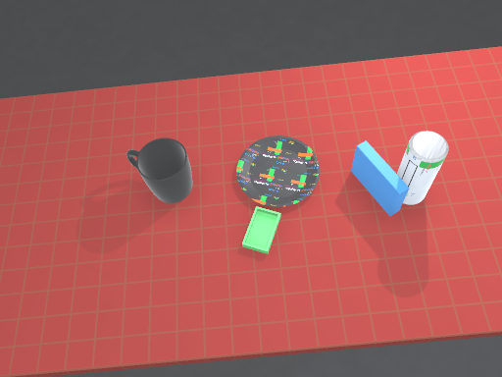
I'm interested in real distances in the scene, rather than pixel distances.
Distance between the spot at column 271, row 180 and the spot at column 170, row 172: 17.4cm
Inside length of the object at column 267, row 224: 6.2cm
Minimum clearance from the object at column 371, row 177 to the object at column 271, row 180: 5.2cm
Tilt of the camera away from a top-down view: 29°
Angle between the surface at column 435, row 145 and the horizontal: 0°
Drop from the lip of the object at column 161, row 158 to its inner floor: 8.2cm
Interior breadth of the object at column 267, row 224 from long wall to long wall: 3.5cm
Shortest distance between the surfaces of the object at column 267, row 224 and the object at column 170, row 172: 11.4cm
